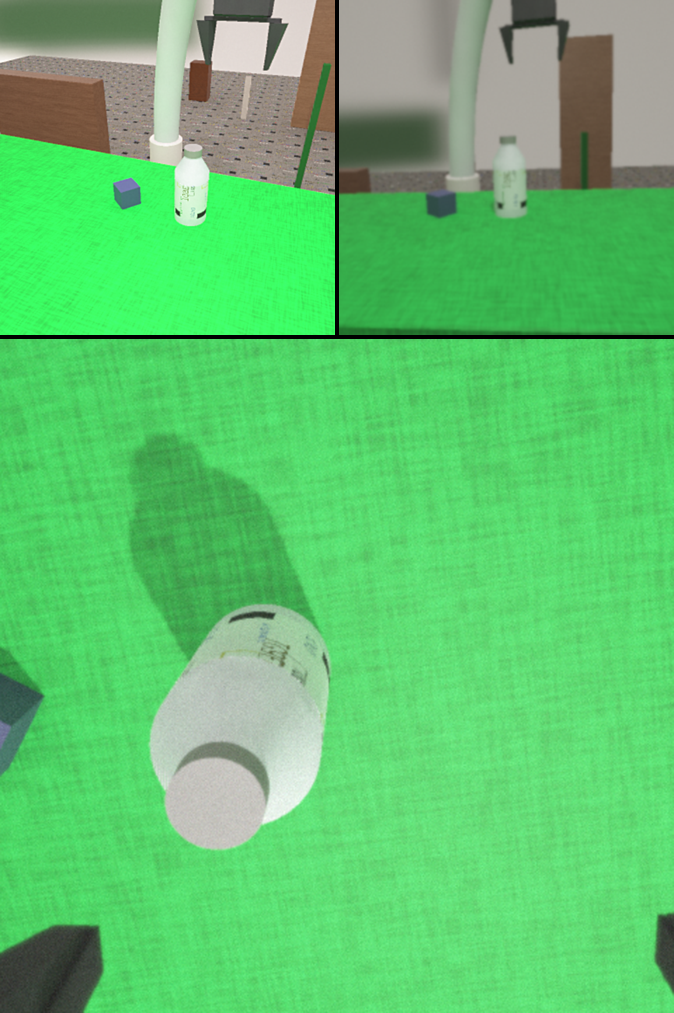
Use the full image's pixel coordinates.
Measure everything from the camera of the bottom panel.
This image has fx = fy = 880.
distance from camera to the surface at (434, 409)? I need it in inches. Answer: The camera is 14.4 in from the surface at (434, 409).
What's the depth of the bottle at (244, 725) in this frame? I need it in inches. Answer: Approximately 11.1 in.
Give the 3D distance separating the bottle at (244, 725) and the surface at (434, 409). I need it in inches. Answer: Close to 6.6 in.
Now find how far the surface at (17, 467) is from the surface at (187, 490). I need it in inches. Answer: My estimate is 2.8 in.
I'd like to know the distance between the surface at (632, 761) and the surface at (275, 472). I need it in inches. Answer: Best guess: 8.2 in.
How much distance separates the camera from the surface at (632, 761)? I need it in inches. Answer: Approximately 16.1 in.
